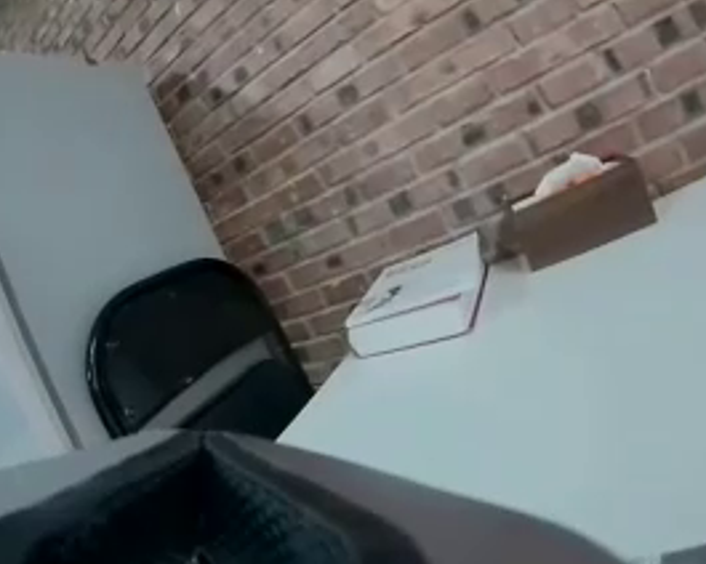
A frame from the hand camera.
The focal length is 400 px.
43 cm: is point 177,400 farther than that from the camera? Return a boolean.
True
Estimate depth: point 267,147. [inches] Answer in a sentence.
The range from the camera to point 267,147 is 33.7 in.
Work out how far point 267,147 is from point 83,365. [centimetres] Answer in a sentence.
Taking depth into account, point 267,147 and point 83,365 are 60.0 cm apart.
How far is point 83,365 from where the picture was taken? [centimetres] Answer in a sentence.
Point 83,365 has a depth from the camera of 50.8 cm.
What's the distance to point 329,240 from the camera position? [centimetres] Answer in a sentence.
In this image, the depth of point 329,240 is roughly 88.6 cm.
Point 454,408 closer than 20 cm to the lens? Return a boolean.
False
